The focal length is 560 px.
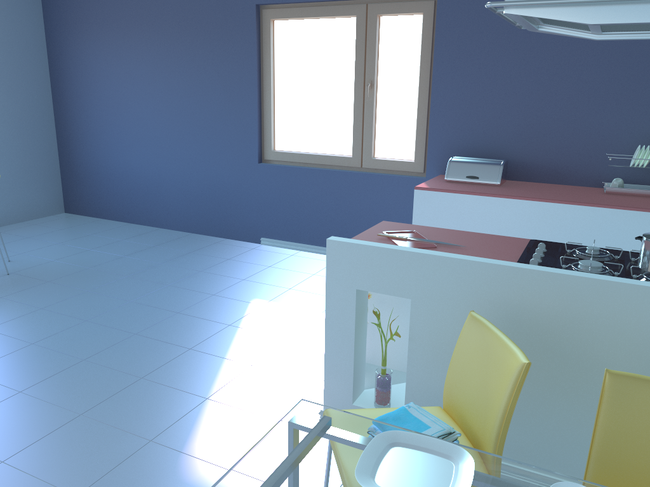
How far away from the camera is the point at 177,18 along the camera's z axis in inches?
190

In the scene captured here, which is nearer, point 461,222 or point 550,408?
point 550,408

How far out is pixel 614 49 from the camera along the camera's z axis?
345 cm

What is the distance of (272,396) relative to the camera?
100 inches

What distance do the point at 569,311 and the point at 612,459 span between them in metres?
0.54

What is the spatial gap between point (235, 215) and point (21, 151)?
7.59ft

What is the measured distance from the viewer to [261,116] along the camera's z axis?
187 inches

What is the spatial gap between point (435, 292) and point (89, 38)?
4734 mm

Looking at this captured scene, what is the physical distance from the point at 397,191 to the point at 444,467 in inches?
128

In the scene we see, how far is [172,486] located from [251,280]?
85.3 inches

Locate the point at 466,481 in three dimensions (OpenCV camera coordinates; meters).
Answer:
(0.28, 0.47, 1.11)

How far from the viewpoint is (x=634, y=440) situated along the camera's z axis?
134 cm

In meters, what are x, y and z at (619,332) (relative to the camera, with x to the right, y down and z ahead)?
(0.91, 0.28, 1.74)

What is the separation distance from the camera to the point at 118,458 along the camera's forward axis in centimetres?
211

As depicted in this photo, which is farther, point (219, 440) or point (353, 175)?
point (353, 175)

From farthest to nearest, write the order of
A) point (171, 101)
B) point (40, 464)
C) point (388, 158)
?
1. point (171, 101)
2. point (388, 158)
3. point (40, 464)

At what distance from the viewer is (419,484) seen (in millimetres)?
1118

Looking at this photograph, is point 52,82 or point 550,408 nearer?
point 550,408

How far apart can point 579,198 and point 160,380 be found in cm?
252

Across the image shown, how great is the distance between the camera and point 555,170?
3757 millimetres

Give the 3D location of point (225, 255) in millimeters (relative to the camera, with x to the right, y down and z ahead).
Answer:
(-821, 97, 4650)

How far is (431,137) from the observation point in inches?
161

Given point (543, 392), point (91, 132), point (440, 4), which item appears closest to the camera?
point (543, 392)
